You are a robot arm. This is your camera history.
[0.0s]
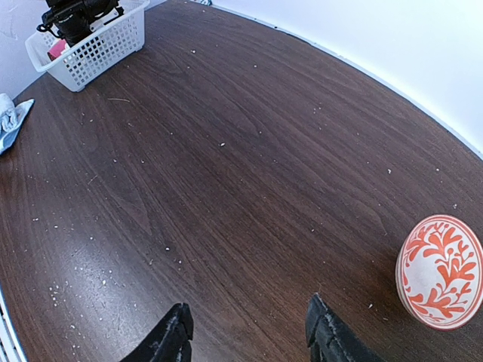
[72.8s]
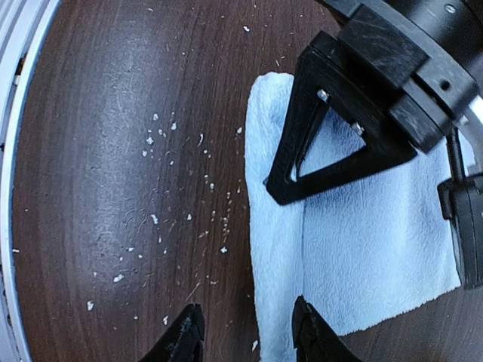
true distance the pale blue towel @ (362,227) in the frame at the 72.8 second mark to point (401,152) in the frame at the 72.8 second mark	8.8 cm
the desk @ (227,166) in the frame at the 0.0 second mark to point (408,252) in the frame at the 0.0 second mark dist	23.3 cm
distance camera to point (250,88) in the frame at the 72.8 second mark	15.8 cm
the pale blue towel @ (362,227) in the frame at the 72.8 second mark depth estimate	16.0 cm
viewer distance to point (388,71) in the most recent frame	6.3 cm
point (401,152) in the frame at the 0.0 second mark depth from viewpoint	31.3 cm
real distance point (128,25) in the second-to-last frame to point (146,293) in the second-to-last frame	47.5 cm
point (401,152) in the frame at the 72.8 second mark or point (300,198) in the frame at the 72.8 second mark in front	Point (401,152) in the frame at the 72.8 second mark
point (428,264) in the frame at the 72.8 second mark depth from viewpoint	17.1 cm
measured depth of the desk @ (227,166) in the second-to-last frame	31.8 cm
